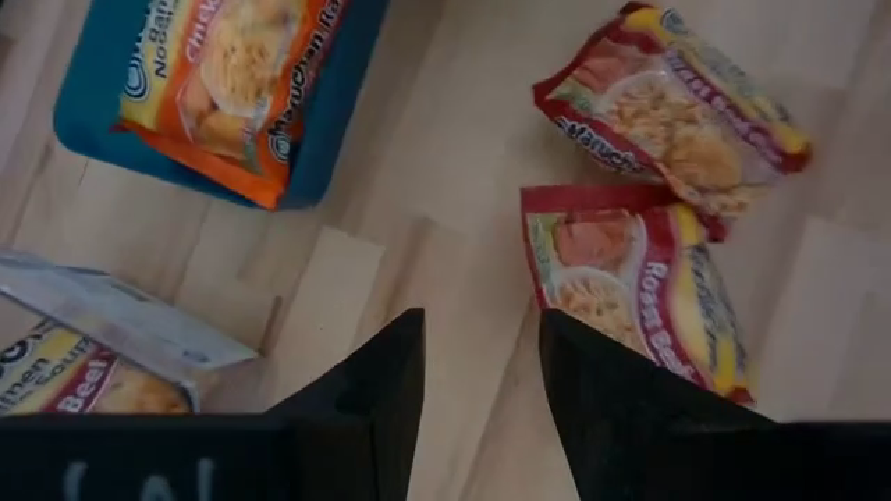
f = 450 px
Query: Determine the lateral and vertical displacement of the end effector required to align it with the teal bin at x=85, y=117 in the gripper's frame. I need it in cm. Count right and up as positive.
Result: -19.1, 4.3
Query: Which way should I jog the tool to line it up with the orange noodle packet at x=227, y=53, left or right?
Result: left
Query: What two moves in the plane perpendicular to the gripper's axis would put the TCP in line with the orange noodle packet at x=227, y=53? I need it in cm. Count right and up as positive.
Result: -10.8, 7.1
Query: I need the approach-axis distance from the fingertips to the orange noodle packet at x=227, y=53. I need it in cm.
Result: 11.7
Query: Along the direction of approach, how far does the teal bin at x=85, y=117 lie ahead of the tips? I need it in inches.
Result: 5.3
